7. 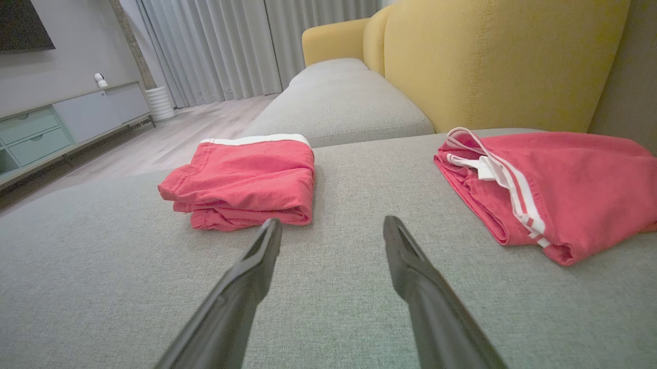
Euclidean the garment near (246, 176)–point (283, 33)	3.75 m.
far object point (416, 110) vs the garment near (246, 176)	Point (416, 110).
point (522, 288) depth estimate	0.17 m.
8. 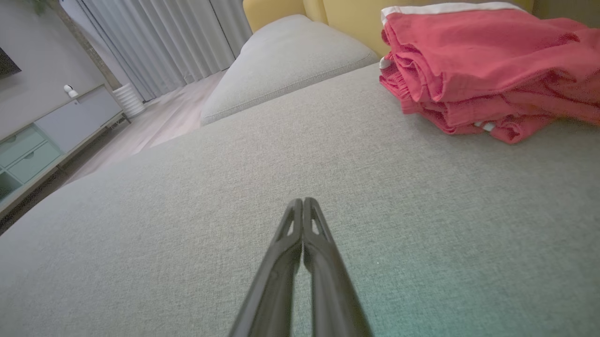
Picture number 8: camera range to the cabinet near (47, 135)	1.85 m.
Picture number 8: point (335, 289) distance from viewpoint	0.06 m.
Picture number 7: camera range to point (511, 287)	0.18 m.
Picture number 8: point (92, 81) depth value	2.73 m.
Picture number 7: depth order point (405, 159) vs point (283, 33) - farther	Point (283, 33).
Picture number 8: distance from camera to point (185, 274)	0.19 m.
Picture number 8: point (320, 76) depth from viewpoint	0.61 m.
